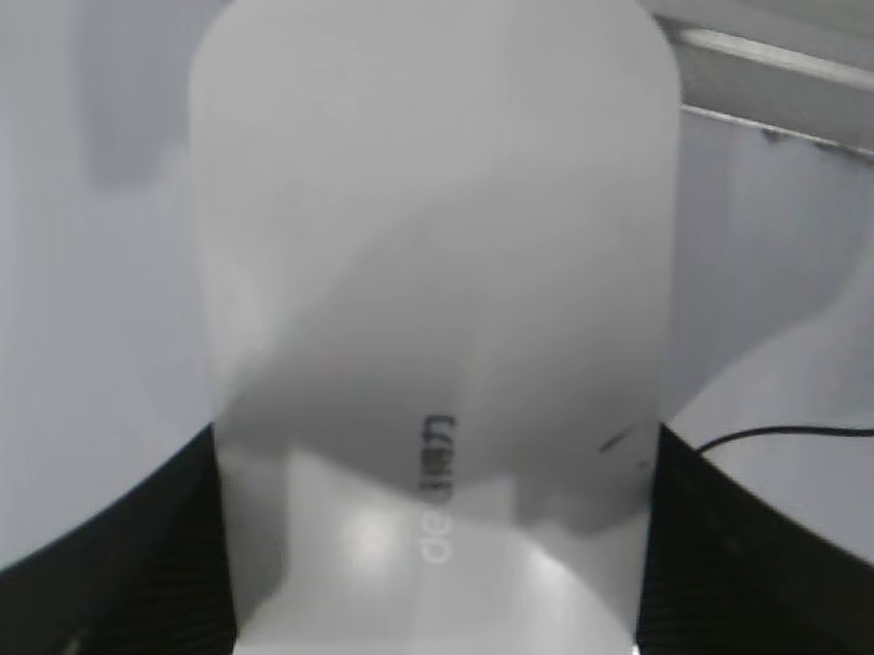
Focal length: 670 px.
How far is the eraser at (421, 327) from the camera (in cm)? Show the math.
Actual size ≈ 5.9 cm
Opposite edges: (210, 327), (665, 327)
Size in the image = 665 − 210 = 455 px
Depth = focal length × actual size ÷ size in the image = 670 × 5.9 ÷ 455 = 8.7 cm
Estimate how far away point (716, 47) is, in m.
0.098
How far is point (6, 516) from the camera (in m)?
0.121
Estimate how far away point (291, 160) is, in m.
0.080
